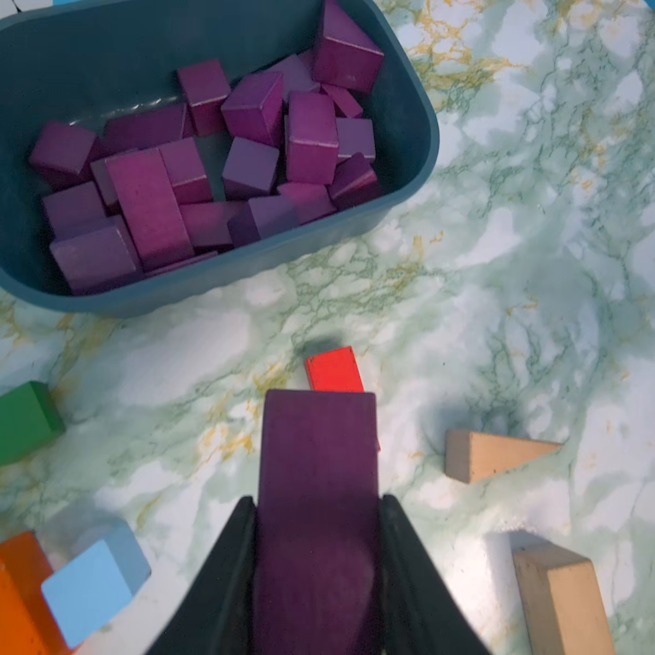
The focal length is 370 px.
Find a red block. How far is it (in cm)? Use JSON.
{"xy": [332, 369], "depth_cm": 22.1}
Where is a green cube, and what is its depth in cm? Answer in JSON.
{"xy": [18, 422], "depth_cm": 19.1}
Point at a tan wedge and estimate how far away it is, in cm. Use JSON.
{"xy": [490, 454], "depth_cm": 20.6}
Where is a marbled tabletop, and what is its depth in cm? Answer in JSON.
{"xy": [564, 255], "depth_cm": 28.3}
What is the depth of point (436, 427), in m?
0.24
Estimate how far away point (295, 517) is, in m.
0.09
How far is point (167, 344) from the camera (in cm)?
22.7
